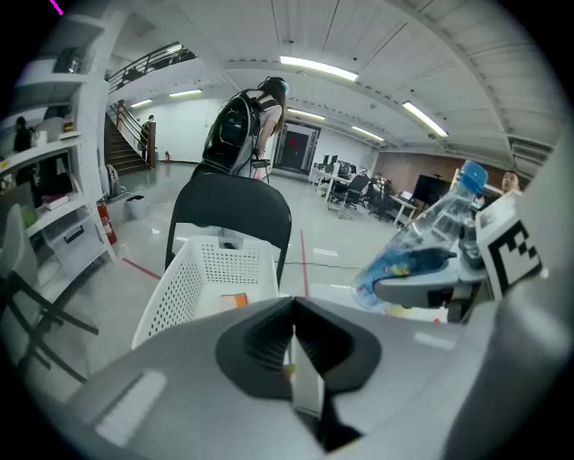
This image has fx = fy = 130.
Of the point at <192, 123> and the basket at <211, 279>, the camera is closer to the basket at <211, 279>.
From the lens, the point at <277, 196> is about 0.42 metres away.
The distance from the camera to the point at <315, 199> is 3.65 metres.
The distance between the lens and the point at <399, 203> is 3.70 metres.
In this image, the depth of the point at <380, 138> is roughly 3.65 metres.
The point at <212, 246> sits 0.39 metres from the camera.
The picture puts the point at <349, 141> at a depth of 4.62 metres.
